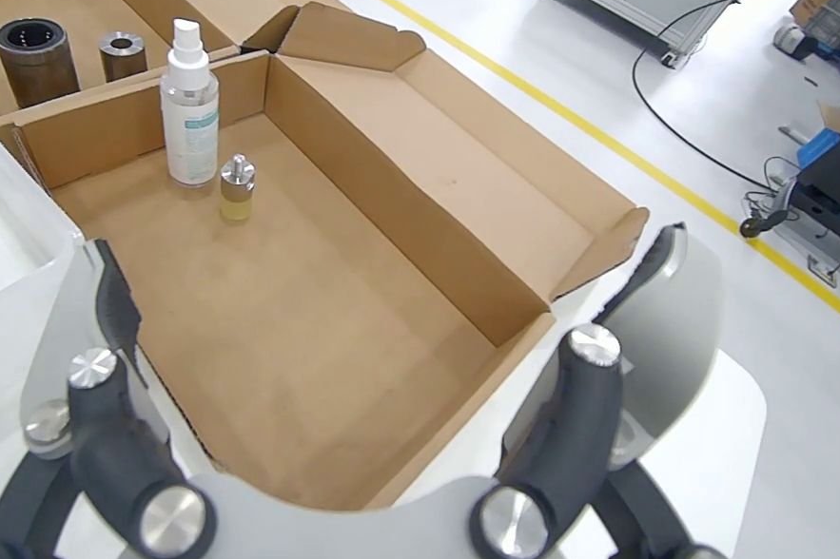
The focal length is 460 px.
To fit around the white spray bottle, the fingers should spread 3.9 centimetres.
